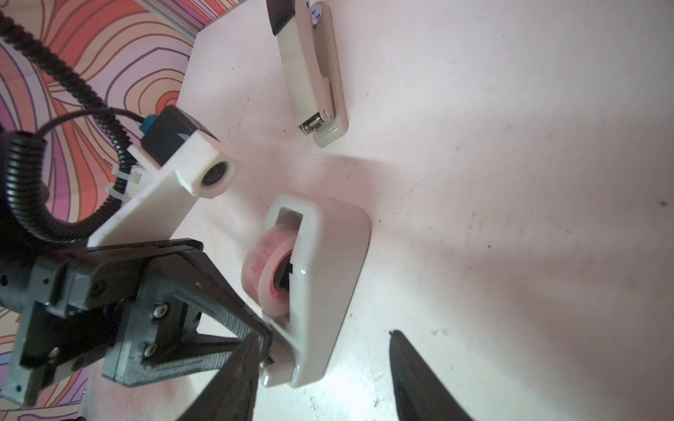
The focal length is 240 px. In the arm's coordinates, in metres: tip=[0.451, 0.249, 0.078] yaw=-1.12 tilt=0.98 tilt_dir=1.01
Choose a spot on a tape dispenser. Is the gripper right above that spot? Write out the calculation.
Tape dispenser: pixel (329, 262)
Spot straight below the gripper: (394, 328)
Offset right in the picture ≈ -0.025 m
Offset up in the picture ≈ 0.035 m
Picture right, in the arm's axes = (cos(yaw), sin(yaw)) = (cos(-1.12), sin(-1.12)) = (0.436, -0.900)
Picture up, in the arm's axes = (-sin(yaw), cos(yaw)) = (0.900, 0.436)
Move = offset right * picture right + offset up * picture up = -0.025 * (0.436, -0.900) + 0.035 * (0.900, 0.436) = (0.021, 0.038) m
Target = tip + move = (0.451, 0.249) + (0.021, 0.038) = (0.472, 0.287) m
Length of the move = sqrt(0.021^2 + 0.038^2) = 0.043 m
Lined up (within 0.02 m)? 0.043 >= 0.02, so no
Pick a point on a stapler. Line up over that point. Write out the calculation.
Stapler: pixel (313, 79)
Spot straight below the gripper: (394, 328)
Offset right in the picture ≈ -0.034 m
Offset up in the picture ≈ 0.165 m
Picture right, in the arm's axes = (cos(yaw), sin(yaw)) = (cos(-1.12), sin(-1.12)) = (0.436, -0.900)
Picture up, in the arm's axes = (-sin(yaw), cos(yaw)) = (0.900, 0.436)
Move = offset right * picture right + offset up * picture up = -0.034 * (0.436, -0.900) + 0.165 * (0.900, 0.436) = (0.134, 0.103) m
Target = tip + move = (0.451, 0.249) + (0.134, 0.103) = (0.585, 0.352) m
Length of the move = sqrt(0.134^2 + 0.103^2) = 0.169 m
Lined up before the move (within 0.02 m)? 0.169 >= 0.02, so no
